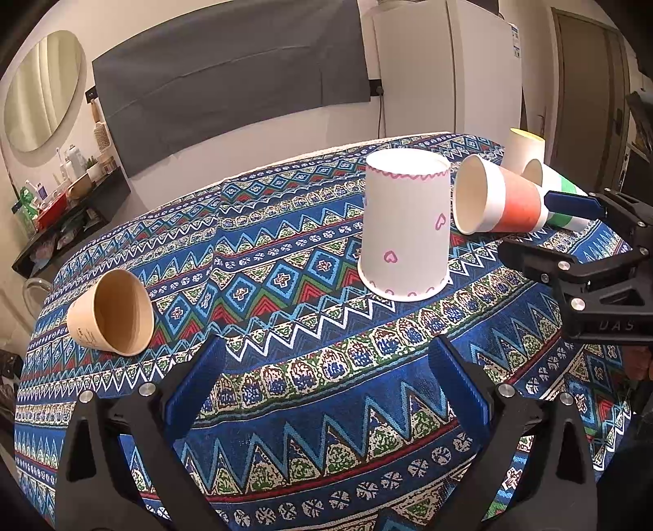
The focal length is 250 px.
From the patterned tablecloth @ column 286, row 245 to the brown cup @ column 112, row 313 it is 19 cm.
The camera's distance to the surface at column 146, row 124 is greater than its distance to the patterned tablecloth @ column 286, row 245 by 45 cm.
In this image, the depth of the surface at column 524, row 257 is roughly 11 cm.
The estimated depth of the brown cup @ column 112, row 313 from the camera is 18 cm.
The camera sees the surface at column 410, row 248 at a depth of 15 cm.
